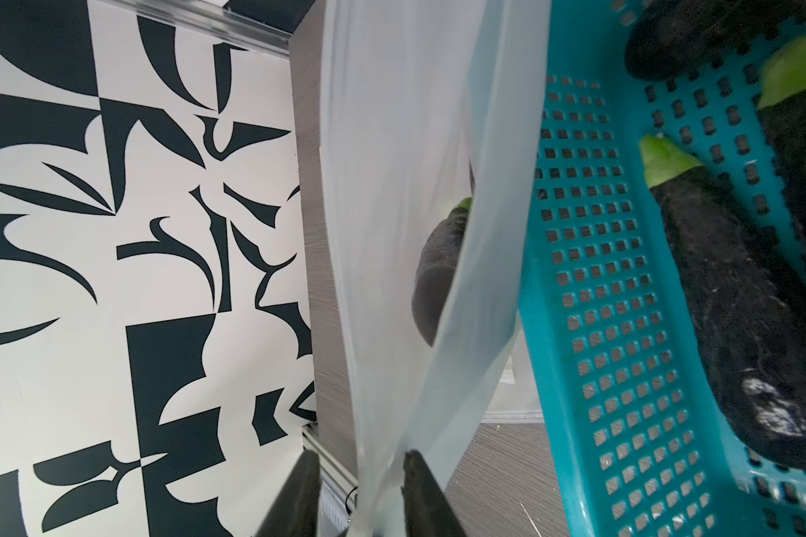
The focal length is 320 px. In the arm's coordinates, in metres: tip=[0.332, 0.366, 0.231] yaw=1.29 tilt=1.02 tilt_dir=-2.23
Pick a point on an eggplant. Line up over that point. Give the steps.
Eggplant: pixel (741, 349)
Going straight down, the gripper lands at: (555, 378)
Error right in the image ≈ 0.048 m
Error up in the image ≈ 0.016 m
Image right, in the arm's axes = (cos(yaw), sin(yaw)) = (cos(1.29), sin(1.29)) = (0.277, 0.961)
Image up, in the arm's axes = (-sin(yaw), cos(yaw)) = (-0.961, 0.277)
Move = error right × image right + error up × image up = 0.048 × (0.277, 0.961) + 0.016 × (-0.961, 0.277) = (-0.002, 0.051) m
Target = tip + move = (0.332, 0.366) + (-0.002, 0.051) = (0.330, 0.417) m
Distance to move = √((-0.002)² + 0.051²) = 0.051 m
Lined up to begin with (within 0.02 m)? 0.051 ≥ 0.02, so no
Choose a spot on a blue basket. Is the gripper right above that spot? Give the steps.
Blue basket: pixel (668, 492)
Going straight down, the gripper lands at: (555, 378)
Error right in the image ≈ 0.032 m
Error up in the image ≈ -0.058 m
Image right, in the arm's axes = (cos(yaw), sin(yaw)) = (cos(1.29), sin(1.29)) = (0.277, 0.961)
Image up, in the arm's axes = (-sin(yaw), cos(yaw)) = (-0.961, 0.277)
Move = error right × image right + error up × image up = 0.032 × (0.277, 0.961) + (-0.058) × (-0.961, 0.277) = (0.065, 0.015) m
Target = tip + move = (0.332, 0.366) + (0.065, 0.015) = (0.397, 0.381) m
Distance to move = √(0.065² + 0.015²) = 0.067 m
Lined up (within 0.02 m)? 0.067 ≥ 0.02, so no
